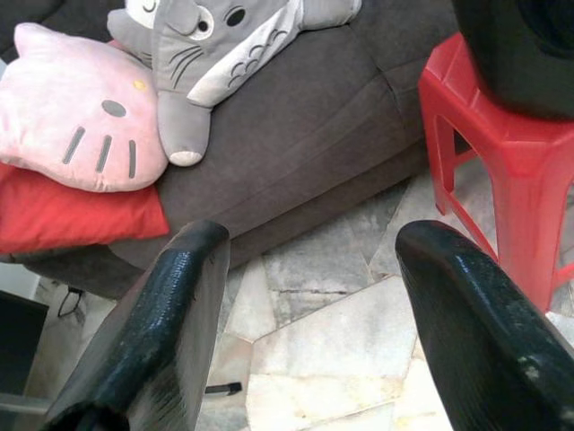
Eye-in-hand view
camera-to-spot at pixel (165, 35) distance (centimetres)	64
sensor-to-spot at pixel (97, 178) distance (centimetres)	61
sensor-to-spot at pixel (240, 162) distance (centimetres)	68
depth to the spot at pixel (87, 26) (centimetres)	90
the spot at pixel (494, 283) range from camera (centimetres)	7
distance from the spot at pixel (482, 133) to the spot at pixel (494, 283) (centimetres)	42
